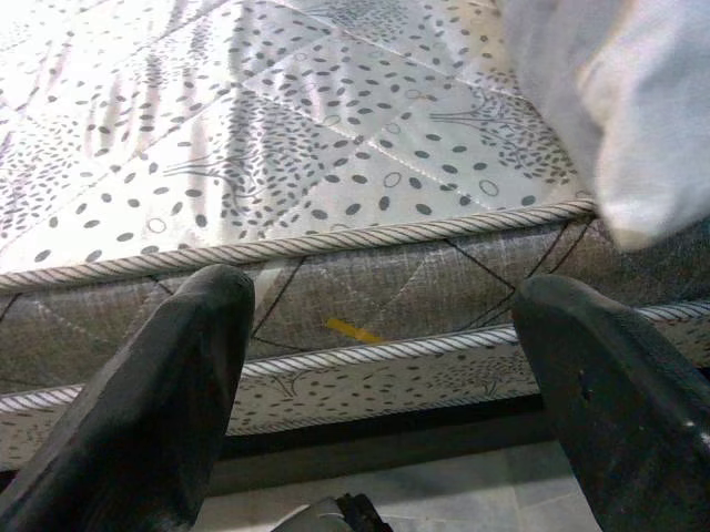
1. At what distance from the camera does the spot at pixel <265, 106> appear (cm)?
It's 28.2 centimetres away.
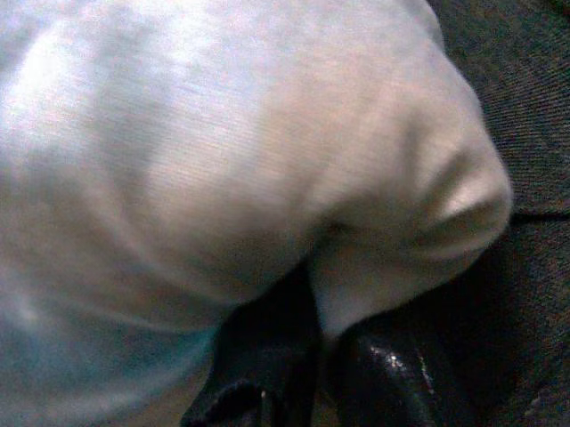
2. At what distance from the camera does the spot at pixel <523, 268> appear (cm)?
It's 8.0 centimetres away.
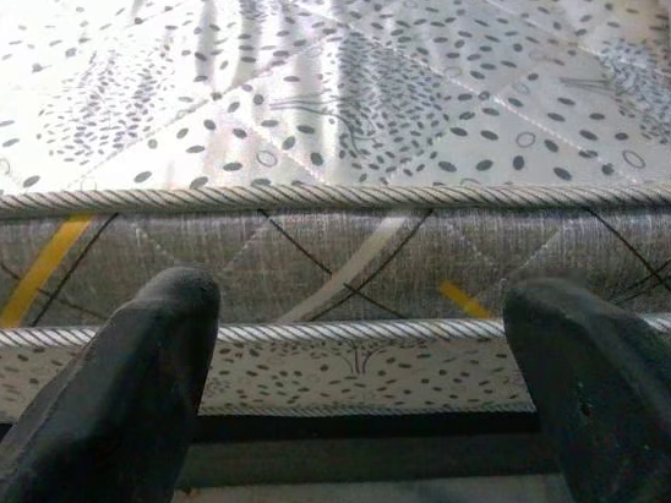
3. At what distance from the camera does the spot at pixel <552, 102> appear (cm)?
It's 25.5 centimetres away.
